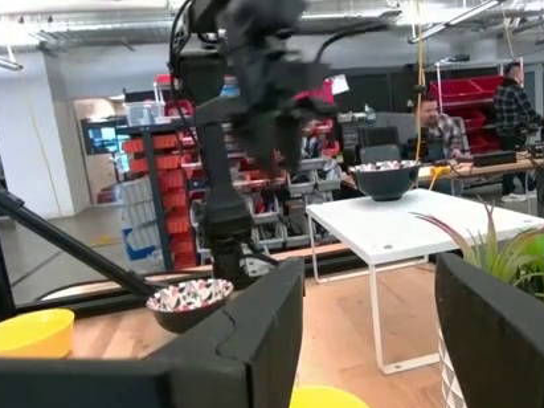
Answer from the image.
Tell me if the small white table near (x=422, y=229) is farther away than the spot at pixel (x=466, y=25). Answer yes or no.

no

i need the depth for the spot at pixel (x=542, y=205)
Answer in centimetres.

Close to 284.3 centimetres.

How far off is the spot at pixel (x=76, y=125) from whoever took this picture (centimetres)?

Approximately 505.6 centimetres.

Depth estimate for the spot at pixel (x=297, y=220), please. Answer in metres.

About 2.542 metres from the camera.

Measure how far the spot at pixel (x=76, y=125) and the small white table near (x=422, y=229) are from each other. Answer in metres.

Around 5.216 metres, point to point.

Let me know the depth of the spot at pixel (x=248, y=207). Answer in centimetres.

I'd estimate 76.3 centimetres.

